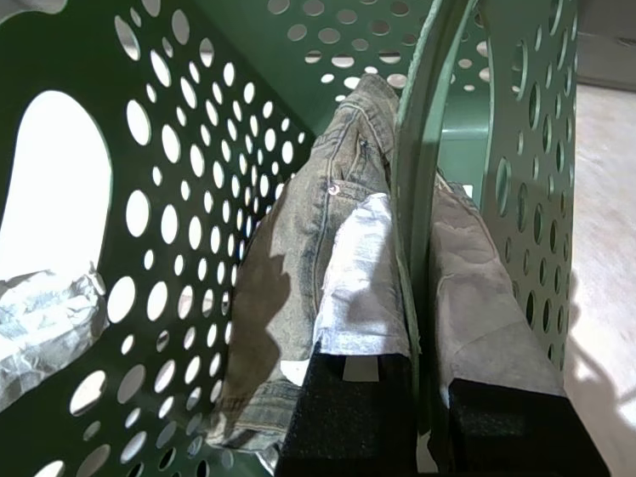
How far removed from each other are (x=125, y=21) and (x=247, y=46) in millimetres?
70

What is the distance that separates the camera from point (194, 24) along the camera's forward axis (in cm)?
21.7

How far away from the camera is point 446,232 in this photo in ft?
0.352

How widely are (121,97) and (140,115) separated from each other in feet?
0.036

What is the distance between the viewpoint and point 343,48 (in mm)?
268

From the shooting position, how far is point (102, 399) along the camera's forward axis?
185mm

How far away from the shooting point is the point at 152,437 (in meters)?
0.213

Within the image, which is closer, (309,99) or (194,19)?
(194,19)

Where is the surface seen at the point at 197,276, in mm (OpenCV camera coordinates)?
(-50, 16, 234)

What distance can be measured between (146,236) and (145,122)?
0.041 m

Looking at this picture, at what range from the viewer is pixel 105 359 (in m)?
0.185

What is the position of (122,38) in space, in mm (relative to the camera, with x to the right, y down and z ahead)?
(-64, -66, 185)

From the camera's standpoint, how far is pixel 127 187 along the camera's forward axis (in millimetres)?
198

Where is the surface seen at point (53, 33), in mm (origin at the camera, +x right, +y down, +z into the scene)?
(-77, -60, 165)

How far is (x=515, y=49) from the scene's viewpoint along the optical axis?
163 millimetres

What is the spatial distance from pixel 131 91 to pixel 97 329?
0.081 metres

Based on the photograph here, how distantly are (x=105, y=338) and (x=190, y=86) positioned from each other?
0.102 metres

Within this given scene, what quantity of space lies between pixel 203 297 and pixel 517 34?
0.526 feet

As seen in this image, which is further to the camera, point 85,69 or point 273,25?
point 273,25

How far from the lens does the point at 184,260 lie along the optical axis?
0.224 metres

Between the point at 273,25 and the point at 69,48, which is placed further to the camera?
the point at 273,25
